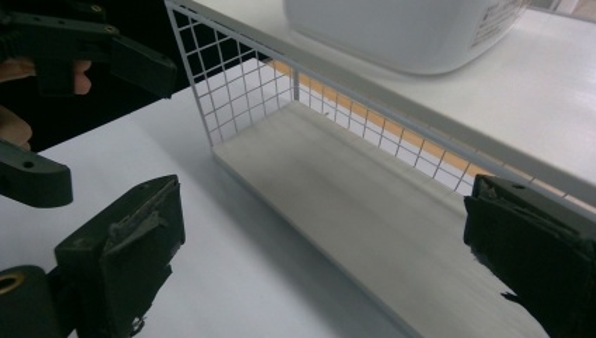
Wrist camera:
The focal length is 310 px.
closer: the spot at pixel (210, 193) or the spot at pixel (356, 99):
The spot at pixel (356, 99)
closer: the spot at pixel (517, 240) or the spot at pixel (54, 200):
The spot at pixel (517, 240)
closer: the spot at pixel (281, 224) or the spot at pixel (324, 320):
The spot at pixel (324, 320)
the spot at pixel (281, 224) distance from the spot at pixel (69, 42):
236 millimetres
